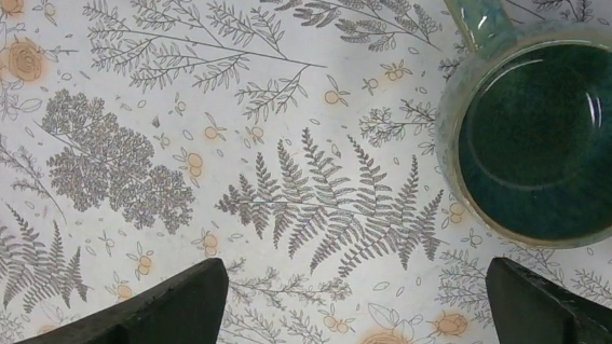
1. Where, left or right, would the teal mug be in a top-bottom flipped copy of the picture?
Right.
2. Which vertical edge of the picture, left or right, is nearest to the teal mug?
Right.
